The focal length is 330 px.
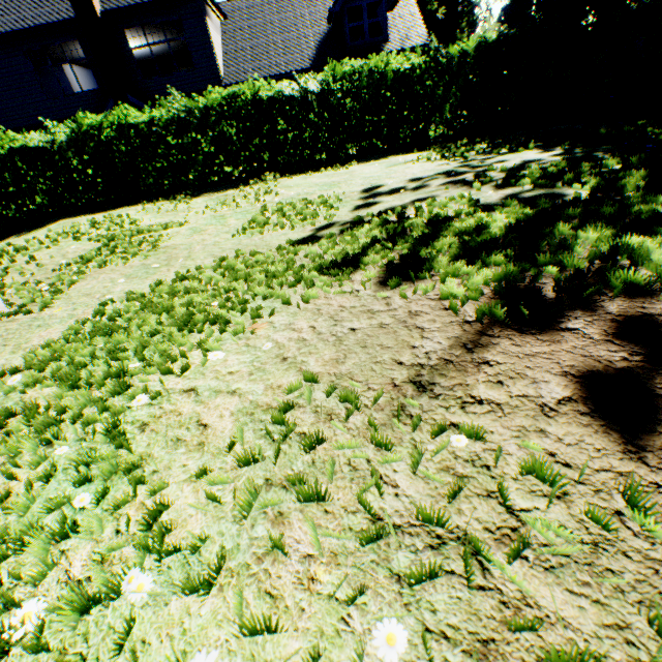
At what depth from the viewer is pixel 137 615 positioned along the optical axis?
3.05ft

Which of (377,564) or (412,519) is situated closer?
(377,564)

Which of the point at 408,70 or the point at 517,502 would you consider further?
the point at 408,70

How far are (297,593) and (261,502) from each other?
0.27 meters

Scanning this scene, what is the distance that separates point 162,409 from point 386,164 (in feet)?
24.8

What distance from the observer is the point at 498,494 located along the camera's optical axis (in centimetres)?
104

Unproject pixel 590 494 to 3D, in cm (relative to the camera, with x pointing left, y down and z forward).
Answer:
(-79, 50, 100)

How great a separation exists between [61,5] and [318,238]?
22253 millimetres

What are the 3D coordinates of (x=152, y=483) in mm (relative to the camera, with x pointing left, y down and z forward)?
(653, 559, 1212)

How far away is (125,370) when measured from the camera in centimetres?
207

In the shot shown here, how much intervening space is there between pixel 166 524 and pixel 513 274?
233 cm

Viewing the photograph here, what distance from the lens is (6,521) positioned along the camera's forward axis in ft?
4.21

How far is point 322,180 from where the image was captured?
23.7 feet

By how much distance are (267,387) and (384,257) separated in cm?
174

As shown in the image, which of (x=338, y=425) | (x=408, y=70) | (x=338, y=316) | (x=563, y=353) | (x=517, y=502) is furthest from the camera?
(x=408, y=70)

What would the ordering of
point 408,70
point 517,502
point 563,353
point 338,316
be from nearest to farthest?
point 517,502 < point 563,353 < point 338,316 < point 408,70

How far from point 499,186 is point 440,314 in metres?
2.97

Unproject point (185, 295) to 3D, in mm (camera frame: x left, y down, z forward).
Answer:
(1383, -340, 3150)

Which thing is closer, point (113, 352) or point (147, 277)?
point (113, 352)

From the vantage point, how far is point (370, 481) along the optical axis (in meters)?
1.06

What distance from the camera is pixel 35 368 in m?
2.31

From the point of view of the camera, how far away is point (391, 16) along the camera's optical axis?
17.2m

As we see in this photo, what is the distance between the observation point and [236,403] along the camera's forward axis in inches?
65.3
